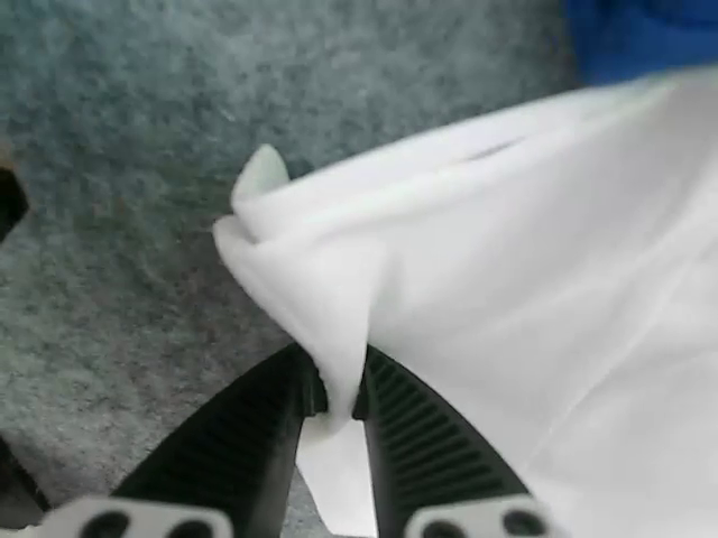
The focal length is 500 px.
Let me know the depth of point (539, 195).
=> 8.9 cm.
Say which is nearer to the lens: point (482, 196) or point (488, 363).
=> Point (482, 196).
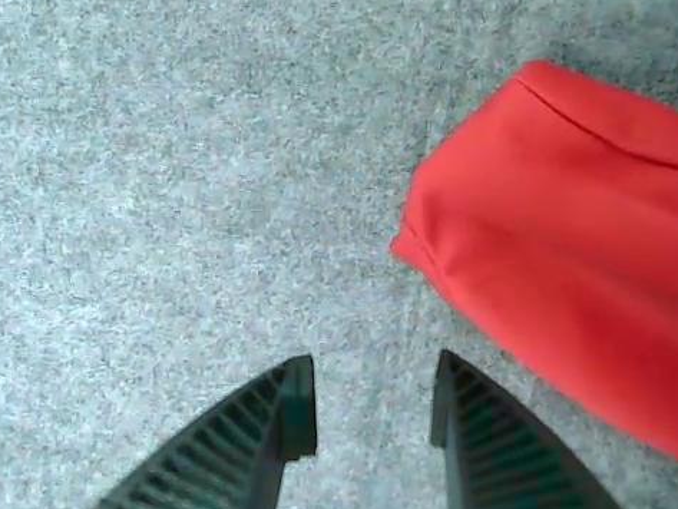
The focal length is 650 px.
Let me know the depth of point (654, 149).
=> 17.7 cm.
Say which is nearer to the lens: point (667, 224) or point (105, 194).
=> Point (667, 224).
